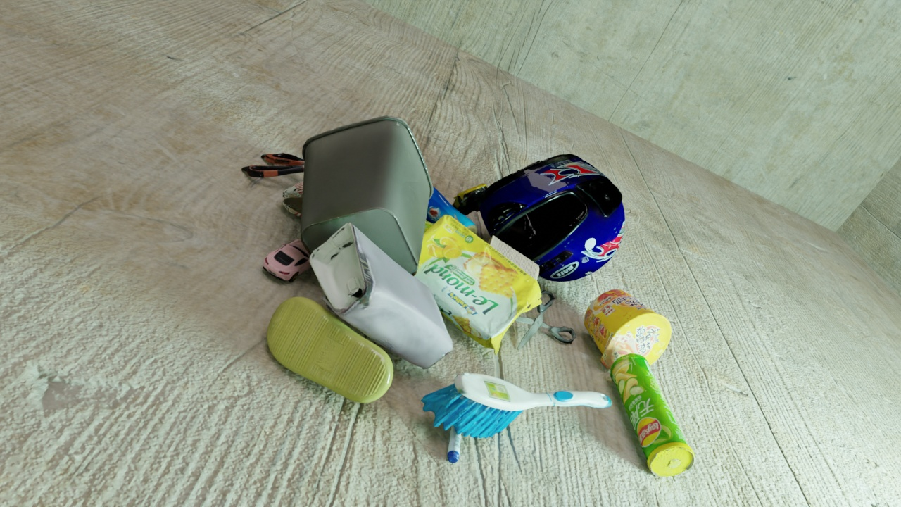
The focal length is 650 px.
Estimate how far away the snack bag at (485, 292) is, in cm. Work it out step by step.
Edge pixels: (426, 222), (537, 306)
Actual size across the view ≈ 23.9 cm
Size in the image = √((537 - 426)² + (306 - 222)²) = 139 px
Depth = focal length · actual size / size in the image = 650 · 23.9 / 139 = 111.8 cm
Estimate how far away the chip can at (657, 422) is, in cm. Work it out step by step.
Edge pixels: (618, 357), (678, 474)
Actual size across the view ≈ 21.8 cm
Size in the image = √((678 - 618)² + (474 - 357)²) = 131 px
Depth = focal length · actual size / size in the image = 650 · 21.8 / 131 = 108.2 cm
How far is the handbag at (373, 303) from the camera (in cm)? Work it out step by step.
Edge pixels: (318, 247), (446, 355)
Actual size across the view ≈ 23.8 cm
Size in the image = √((446 - 318)² + (355 - 247)²) = 167 px
Depth = focal length · actual size / size in the image = 650 · 23.8 / 167 = 92.6 cm
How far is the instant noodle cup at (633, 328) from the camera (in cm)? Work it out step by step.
Edge pixels: (585, 327), (671, 327)
Actual size across the view ≈ 16.1 cm
Size in the image = 671 - 585 = 86 px
Depth = focal length · actual size / size in the image = 650 · 16.1 / 86 = 121.7 cm
